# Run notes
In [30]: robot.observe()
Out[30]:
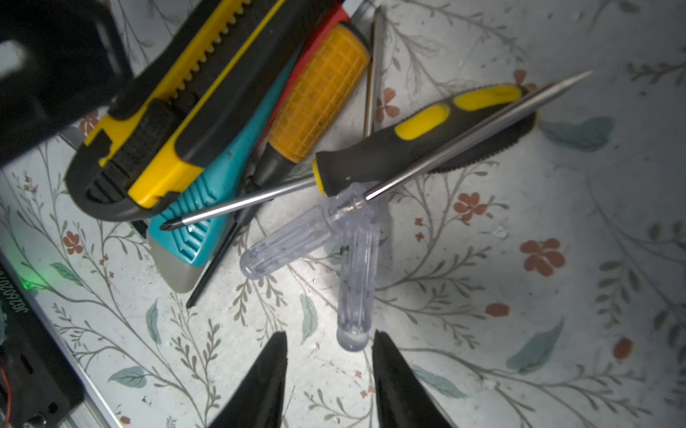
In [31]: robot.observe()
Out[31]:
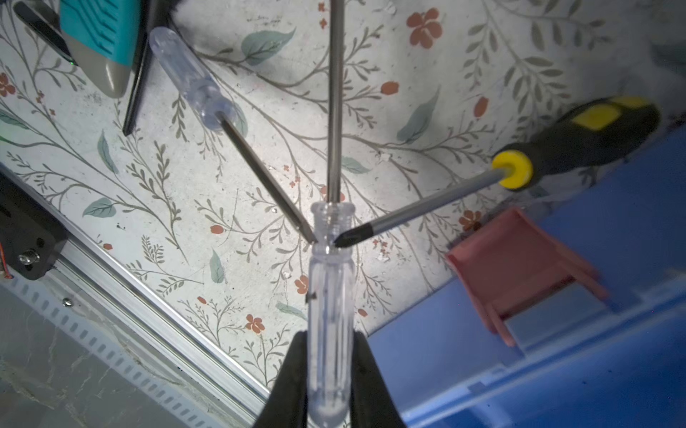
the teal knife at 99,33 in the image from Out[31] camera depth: 0.12 m.
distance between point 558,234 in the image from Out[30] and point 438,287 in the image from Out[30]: 0.05 m.
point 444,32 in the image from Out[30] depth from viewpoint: 0.10 m.
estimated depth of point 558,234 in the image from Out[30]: 0.10 m.
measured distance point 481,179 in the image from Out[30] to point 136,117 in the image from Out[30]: 0.14 m.
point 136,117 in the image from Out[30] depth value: 0.09 m.
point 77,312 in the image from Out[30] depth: 0.17 m.
